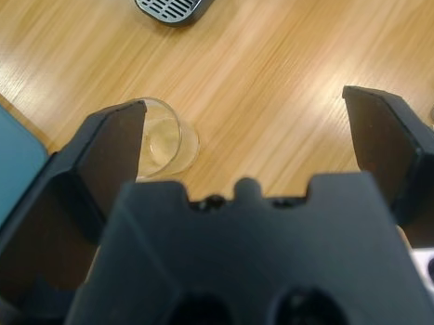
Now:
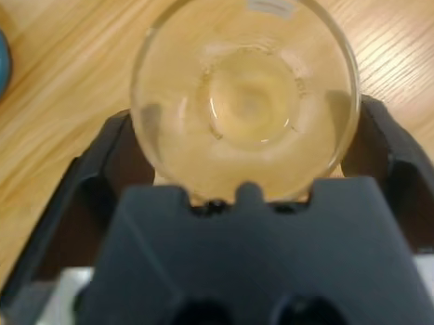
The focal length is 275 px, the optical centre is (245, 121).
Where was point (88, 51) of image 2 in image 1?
hidden
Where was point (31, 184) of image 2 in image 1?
hidden
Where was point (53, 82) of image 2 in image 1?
hidden
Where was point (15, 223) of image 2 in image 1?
hidden
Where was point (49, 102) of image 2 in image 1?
hidden
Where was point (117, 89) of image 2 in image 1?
hidden
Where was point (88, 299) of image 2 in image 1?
on the gripper
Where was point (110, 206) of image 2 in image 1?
on the gripper
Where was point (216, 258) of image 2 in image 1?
on the gripper
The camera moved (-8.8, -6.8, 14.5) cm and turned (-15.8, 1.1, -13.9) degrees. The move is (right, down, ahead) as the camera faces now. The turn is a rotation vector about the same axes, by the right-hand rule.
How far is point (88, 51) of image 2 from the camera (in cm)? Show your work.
In image 1: hidden, so can't triangulate
Depth: about 17.0 cm
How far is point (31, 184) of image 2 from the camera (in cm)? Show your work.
In image 1: hidden, so can't triangulate
Depth: about 18.0 cm
